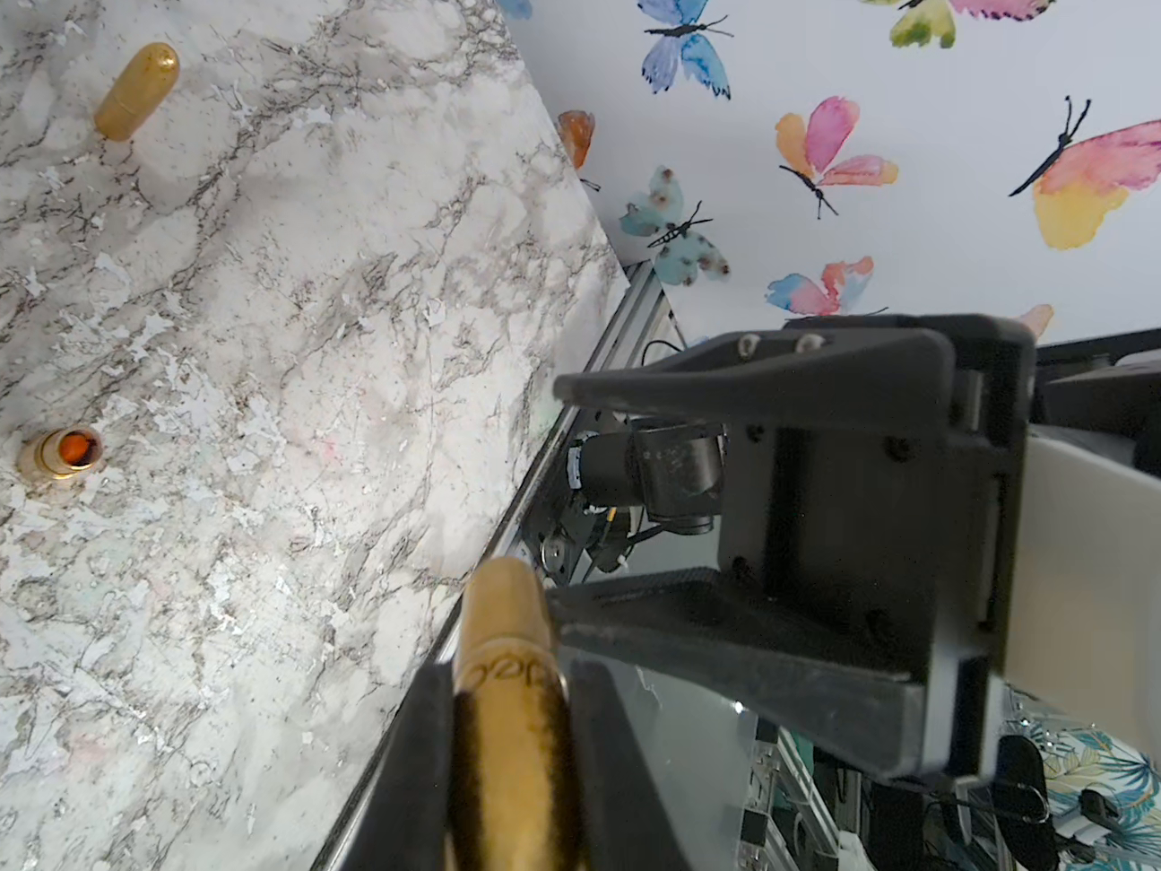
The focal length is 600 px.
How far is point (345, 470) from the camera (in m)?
0.39
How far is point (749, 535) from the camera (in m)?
0.16
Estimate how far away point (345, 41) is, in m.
0.45
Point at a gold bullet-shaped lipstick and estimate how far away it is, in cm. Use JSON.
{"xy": [517, 788], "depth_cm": 6.8}
